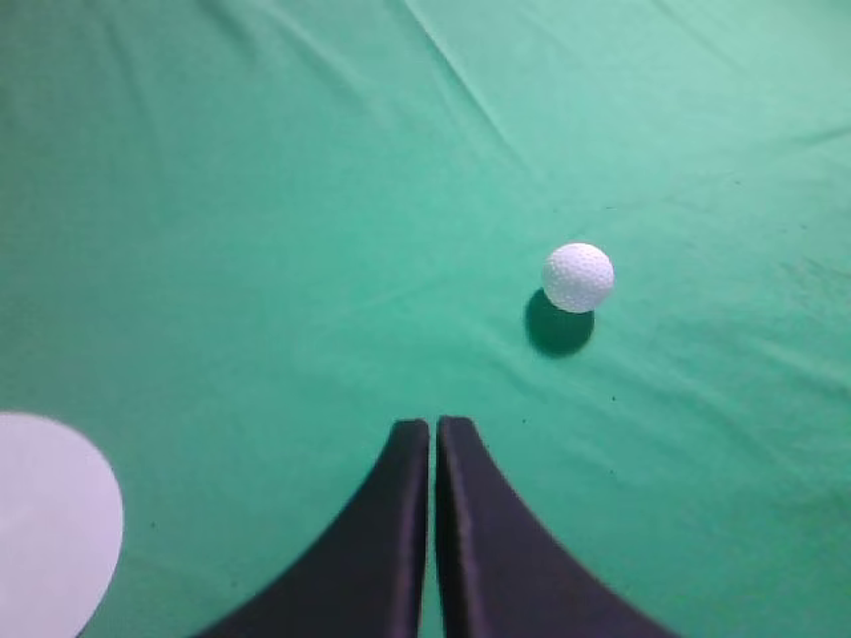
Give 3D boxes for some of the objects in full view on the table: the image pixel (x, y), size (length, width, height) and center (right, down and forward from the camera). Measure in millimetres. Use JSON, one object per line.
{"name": "white ball", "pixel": [577, 278], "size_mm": [35, 27, 43], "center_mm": [82, -16, 365]}

